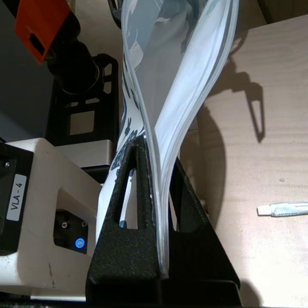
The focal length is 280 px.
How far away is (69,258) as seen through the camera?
0.295m

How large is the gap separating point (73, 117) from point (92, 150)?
10.7 centimetres

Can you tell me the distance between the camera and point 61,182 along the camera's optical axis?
0.969ft

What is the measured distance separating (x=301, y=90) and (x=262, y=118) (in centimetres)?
5.7

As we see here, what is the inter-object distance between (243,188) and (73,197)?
0.197m

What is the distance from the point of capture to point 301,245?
11.25 inches

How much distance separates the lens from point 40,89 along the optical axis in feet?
2.974

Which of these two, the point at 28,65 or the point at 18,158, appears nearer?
the point at 18,158

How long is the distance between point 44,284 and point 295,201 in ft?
0.850

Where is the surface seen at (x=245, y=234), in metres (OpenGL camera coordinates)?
(0.095, -0.084, -0.303)

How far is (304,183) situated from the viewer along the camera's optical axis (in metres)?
0.310

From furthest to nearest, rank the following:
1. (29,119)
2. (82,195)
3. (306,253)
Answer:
(29,119) > (82,195) > (306,253)

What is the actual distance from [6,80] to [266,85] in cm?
78.3

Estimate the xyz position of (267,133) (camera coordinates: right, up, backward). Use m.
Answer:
(0.132, 0.024, -0.344)

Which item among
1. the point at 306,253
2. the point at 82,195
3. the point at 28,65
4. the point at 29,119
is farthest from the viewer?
the point at 29,119

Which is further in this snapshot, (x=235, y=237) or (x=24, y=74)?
(x=24, y=74)

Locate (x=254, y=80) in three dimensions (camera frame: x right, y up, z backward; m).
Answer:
(0.129, 0.096, -0.379)

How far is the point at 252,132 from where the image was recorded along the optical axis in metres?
0.349

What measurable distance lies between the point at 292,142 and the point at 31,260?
0.298 metres

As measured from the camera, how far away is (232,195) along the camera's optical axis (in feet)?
1.064

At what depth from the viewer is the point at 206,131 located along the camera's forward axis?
37.2 centimetres

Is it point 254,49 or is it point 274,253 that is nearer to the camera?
point 274,253

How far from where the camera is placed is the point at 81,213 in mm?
390
